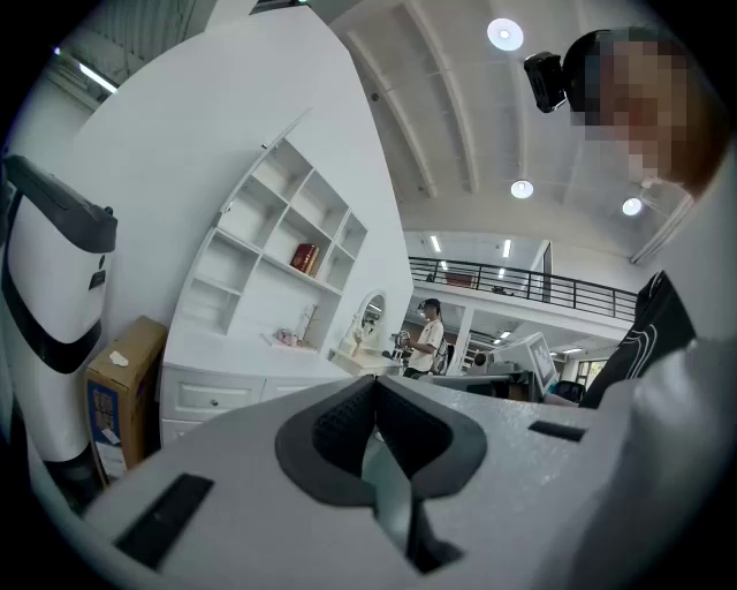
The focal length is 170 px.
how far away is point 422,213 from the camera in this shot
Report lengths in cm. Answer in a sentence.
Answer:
The camera is separated from point 422,213 by 576.0 centimeters.
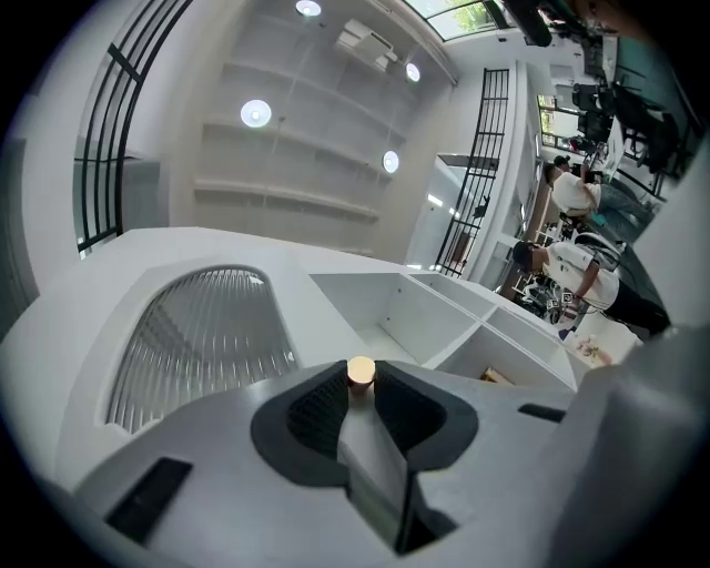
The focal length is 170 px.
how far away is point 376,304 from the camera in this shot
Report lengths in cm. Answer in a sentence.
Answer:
The camera is separated from point 376,304 by 60.1 centimeters.
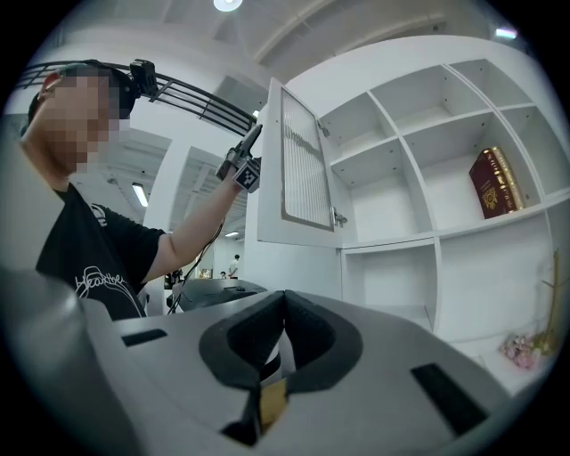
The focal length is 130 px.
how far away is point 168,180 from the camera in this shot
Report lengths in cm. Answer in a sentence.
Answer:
The camera is separated from point 168,180 by 97.8 centimeters.
